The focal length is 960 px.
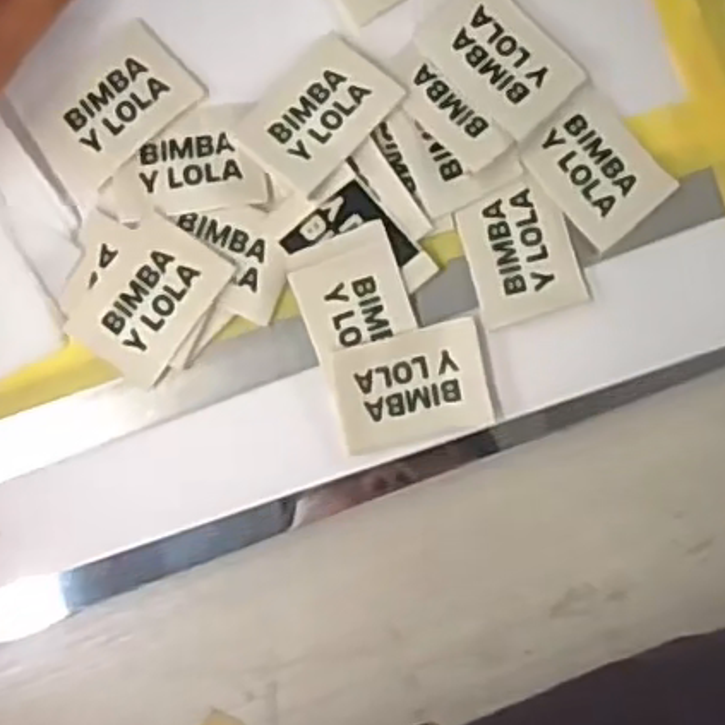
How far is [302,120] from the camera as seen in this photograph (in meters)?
0.306

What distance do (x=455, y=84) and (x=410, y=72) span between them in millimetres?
15

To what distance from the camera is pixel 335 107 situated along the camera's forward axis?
0.306 meters

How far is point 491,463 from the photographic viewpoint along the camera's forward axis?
330mm

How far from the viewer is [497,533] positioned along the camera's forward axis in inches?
13.21

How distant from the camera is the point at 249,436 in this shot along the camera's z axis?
31.5 cm

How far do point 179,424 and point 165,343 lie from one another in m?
0.028

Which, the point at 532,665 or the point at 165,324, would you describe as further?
the point at 532,665

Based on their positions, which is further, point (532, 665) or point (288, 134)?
point (532, 665)

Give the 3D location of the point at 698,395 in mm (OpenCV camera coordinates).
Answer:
(113, 11, 326)

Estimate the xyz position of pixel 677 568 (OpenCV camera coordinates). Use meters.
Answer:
(0.108, 0.070, 0.336)

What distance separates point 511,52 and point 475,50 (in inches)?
0.46

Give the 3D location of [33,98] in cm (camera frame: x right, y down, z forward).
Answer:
(-10.7, -8.6, 30.9)

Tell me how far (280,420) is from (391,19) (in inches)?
5.38

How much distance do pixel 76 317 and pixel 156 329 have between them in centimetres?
2.8

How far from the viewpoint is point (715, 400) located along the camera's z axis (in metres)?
0.327

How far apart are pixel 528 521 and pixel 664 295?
0.089 metres

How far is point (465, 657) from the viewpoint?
338 mm

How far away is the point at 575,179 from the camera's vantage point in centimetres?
31.1

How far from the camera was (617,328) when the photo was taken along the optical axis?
317 millimetres
